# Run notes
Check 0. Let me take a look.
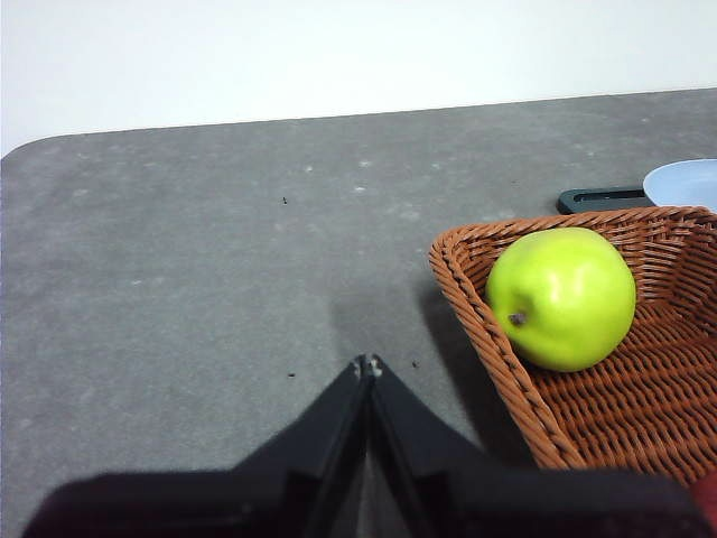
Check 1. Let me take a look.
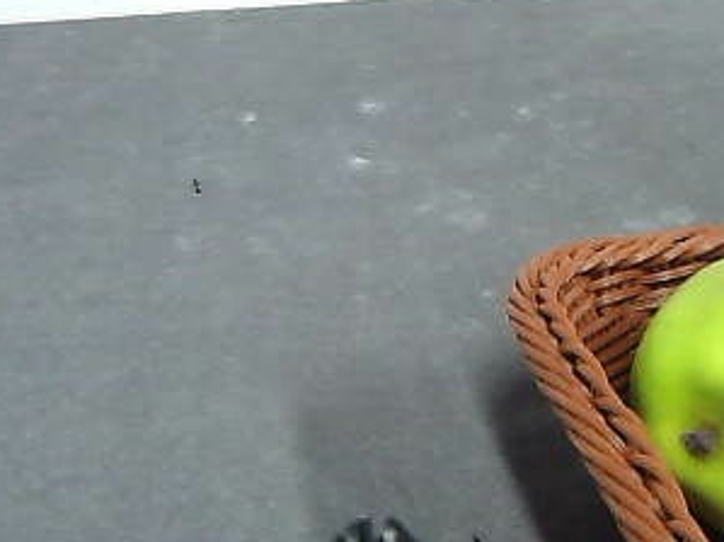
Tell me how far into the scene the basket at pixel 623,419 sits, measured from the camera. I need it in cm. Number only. 23.7
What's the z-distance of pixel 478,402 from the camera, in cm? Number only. 35.3
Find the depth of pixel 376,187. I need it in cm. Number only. 49.4
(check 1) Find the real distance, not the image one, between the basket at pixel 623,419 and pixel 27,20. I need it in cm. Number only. 58.3
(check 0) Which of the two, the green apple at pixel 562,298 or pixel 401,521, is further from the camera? green apple at pixel 562,298
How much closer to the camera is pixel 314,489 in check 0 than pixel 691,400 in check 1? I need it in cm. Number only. 17.7
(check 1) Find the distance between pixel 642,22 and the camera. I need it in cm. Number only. 68.1
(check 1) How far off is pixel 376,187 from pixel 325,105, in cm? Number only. 10.2
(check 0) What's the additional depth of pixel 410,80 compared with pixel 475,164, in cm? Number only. 15.7
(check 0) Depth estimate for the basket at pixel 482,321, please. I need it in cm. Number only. 23.3
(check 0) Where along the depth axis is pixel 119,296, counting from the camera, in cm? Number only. 36.8
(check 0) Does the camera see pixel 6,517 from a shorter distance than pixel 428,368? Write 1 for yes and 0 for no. 1
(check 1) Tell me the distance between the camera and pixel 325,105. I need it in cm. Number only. 58.0
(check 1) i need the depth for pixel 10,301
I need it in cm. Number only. 41.8
